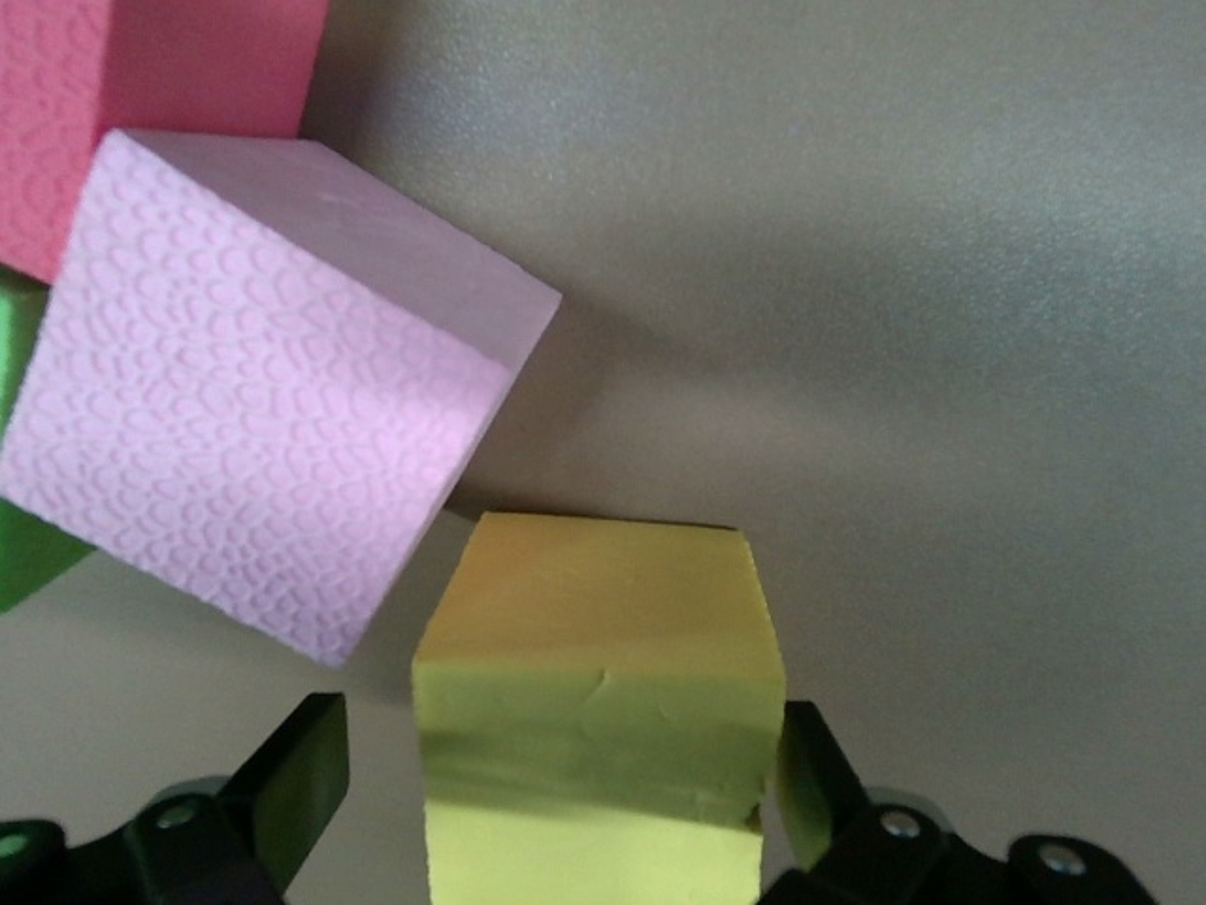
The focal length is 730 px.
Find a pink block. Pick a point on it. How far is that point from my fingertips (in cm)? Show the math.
Where the fingertips would meet: at (563, 736), depth: about 16.4 cm
Pink block: at (277, 359), depth: about 10.0 cm
Forward = object depth - fingertip depth = 10.0 - 16.4 = -6.4 cm
Right of the fingertips: about -3.5 cm
Down from the fingertips: about -7.6 cm
Total distance = sqrt(forward^2 + right^2 + down^2) = sqrt((-6.4)^2 + (-3.5)^2 + (-7.6)^2) = 10.5 cm
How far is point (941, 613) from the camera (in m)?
0.18
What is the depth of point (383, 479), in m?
0.11
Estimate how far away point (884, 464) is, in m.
0.17
